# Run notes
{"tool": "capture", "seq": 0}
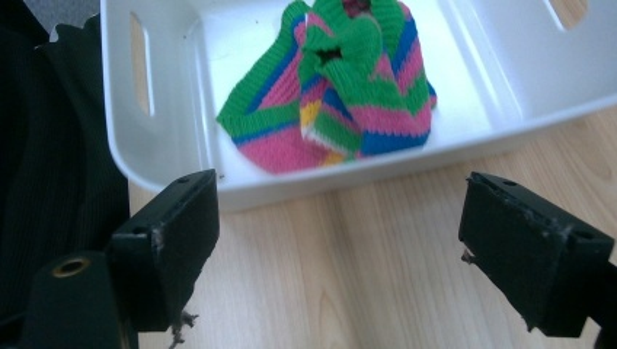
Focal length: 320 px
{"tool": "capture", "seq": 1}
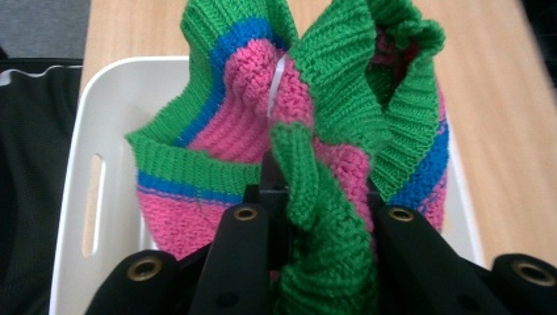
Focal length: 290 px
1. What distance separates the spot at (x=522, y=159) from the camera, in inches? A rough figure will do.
14 in
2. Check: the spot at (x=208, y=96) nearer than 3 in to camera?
nope
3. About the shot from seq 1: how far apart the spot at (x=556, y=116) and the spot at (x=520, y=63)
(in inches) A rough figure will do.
3 in
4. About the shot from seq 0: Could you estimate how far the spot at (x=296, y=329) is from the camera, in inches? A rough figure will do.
8 in
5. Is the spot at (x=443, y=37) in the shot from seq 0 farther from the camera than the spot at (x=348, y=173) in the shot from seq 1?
yep
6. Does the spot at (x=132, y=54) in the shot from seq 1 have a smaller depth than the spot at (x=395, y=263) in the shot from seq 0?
nope
